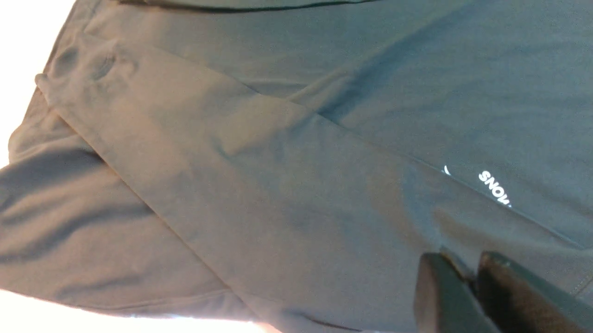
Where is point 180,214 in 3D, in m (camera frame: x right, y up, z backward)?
(-0.112, -0.036, -0.376)

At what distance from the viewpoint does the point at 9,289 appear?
370 millimetres

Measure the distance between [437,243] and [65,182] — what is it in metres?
0.347

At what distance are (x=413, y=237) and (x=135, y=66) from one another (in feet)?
1.111

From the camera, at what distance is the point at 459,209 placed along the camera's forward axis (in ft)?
1.141

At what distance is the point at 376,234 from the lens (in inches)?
13.66

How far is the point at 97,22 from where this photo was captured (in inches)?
19.35

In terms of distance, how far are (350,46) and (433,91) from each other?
0.319 feet

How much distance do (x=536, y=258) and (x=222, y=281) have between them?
0.248m

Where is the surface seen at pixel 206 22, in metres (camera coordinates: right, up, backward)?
(-0.109, 0.169, -0.470)

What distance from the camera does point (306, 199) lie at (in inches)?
14.46

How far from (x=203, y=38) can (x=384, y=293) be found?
327mm

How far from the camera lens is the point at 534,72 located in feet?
1.296

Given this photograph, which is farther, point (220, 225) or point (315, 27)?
point (315, 27)

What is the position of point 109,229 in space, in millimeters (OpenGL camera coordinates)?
(-176, -50, -380)

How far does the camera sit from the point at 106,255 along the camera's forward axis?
370mm

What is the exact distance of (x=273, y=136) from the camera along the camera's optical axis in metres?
0.398

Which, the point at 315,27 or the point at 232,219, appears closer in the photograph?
the point at 232,219

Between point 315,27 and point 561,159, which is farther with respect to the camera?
point 315,27

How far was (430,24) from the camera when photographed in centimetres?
43.0

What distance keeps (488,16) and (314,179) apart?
247 millimetres
